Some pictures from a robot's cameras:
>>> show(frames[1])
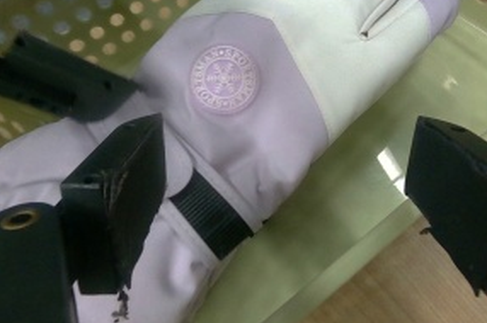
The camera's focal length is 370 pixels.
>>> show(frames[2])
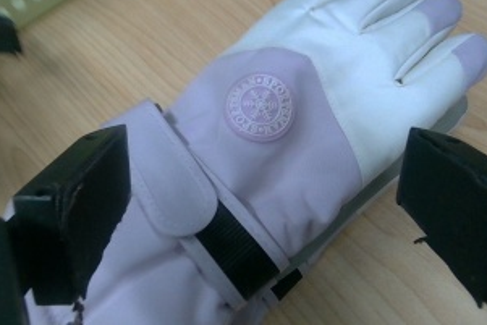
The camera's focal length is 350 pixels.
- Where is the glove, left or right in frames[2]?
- Right.
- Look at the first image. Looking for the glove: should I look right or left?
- Right.
